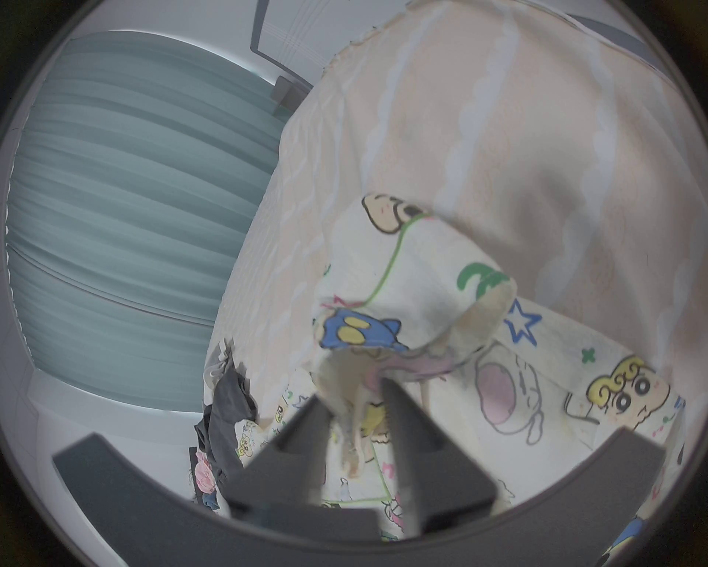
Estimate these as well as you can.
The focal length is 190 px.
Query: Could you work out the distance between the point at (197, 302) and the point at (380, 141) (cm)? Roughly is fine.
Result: 164 cm
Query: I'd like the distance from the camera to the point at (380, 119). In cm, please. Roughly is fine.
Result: 13 cm
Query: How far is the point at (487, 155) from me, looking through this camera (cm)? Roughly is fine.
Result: 8 cm
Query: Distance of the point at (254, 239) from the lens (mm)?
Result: 679 mm
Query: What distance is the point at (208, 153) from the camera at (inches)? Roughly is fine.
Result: 32 in
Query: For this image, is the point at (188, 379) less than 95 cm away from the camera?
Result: no
